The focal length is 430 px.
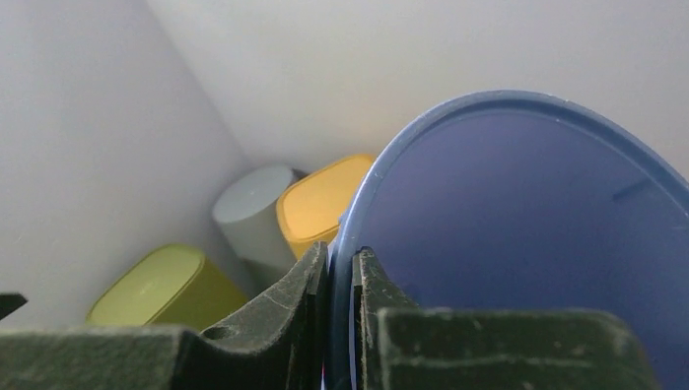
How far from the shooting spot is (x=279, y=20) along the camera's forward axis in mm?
740

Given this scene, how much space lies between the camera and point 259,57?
32.29 inches

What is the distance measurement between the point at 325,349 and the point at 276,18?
2.376 feet

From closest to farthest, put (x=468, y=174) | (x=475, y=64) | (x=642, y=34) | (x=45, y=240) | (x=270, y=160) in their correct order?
(x=468, y=174) → (x=642, y=34) → (x=475, y=64) → (x=45, y=240) → (x=270, y=160)

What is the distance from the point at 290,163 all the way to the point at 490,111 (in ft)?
2.73

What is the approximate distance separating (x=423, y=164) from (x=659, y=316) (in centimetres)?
12.5

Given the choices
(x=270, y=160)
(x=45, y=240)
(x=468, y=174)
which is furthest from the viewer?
(x=270, y=160)

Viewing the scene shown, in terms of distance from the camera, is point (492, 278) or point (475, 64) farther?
point (475, 64)

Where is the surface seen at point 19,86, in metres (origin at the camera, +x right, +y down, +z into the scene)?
(-0.543, -0.182, 0.730)

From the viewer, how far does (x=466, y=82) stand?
621 millimetres

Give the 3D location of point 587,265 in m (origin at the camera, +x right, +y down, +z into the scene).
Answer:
(0.113, 0.033, 0.192)

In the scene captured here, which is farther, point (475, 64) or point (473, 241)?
point (475, 64)

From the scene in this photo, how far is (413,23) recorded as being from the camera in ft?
2.01

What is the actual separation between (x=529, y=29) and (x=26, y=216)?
0.84 metres

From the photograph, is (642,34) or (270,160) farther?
(270,160)

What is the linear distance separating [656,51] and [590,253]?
0.41 metres

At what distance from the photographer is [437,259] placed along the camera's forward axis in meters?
0.18

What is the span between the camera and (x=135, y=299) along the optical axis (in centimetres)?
72.9

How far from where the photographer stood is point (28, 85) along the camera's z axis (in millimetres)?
740

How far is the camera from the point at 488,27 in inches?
21.96

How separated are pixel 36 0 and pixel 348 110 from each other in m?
0.56

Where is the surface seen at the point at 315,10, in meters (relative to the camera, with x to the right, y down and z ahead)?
(-0.045, -0.296, 0.687)

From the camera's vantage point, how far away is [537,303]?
196 mm
